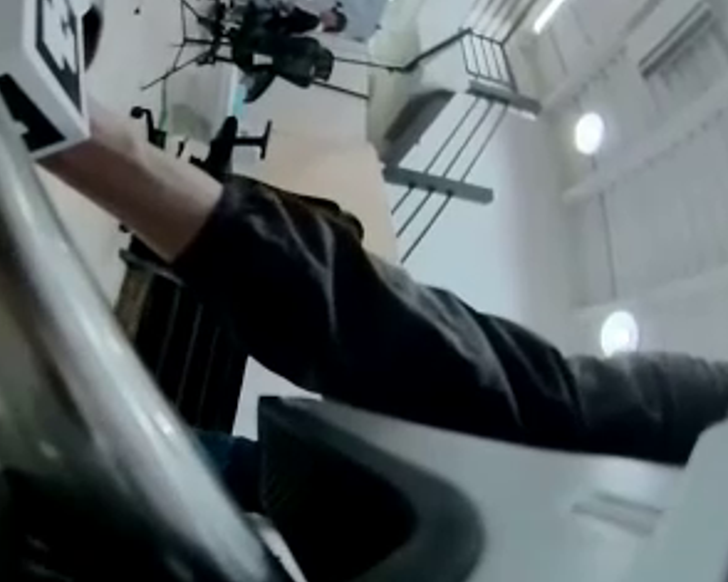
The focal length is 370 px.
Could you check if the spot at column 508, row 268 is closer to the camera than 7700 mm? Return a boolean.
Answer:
true
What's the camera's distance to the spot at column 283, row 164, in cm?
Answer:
285.8 cm
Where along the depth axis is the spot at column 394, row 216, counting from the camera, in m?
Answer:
3.563 m
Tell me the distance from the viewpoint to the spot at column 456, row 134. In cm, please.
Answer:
401.2 cm
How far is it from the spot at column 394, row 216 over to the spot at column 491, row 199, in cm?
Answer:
104.7 cm
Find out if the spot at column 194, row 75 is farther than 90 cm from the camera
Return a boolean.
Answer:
true
